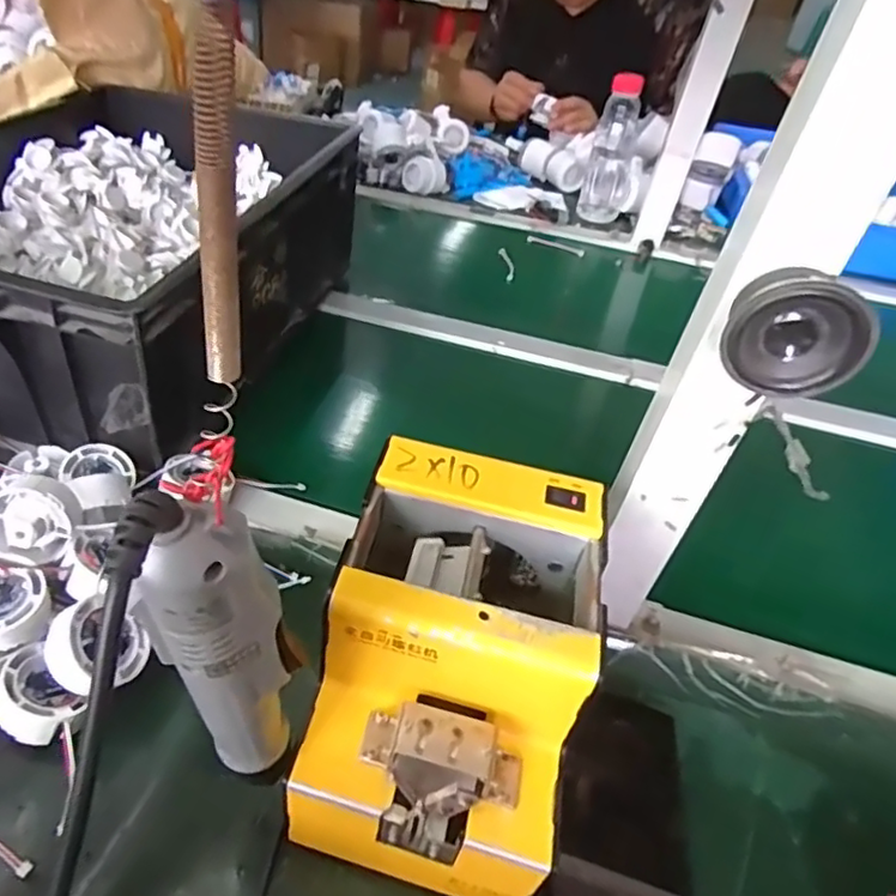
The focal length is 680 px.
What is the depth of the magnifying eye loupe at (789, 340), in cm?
29.1
